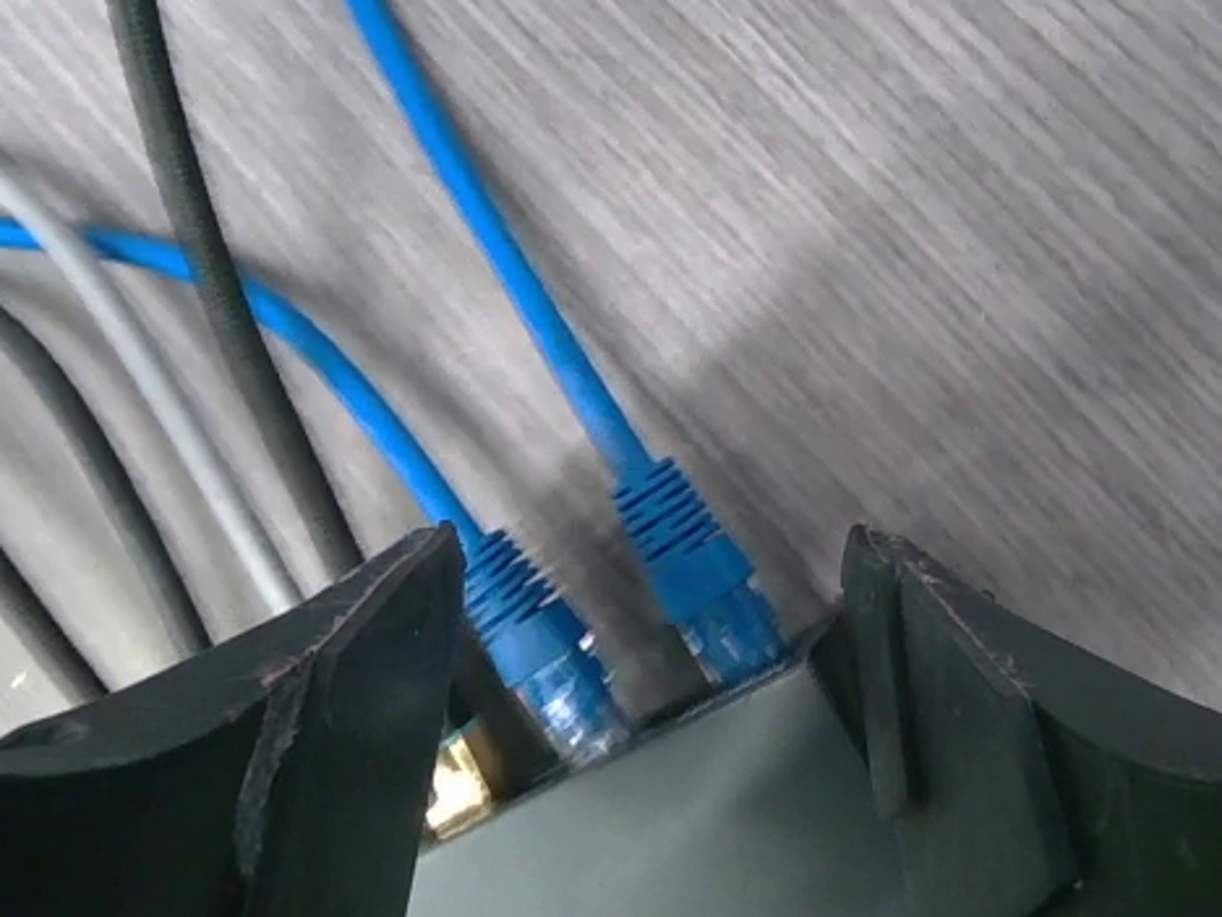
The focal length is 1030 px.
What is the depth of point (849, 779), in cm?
13.7
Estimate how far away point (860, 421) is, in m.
0.156
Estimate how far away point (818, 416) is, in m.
0.158
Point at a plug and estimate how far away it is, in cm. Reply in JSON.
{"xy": [701, 573], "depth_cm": 14.9}
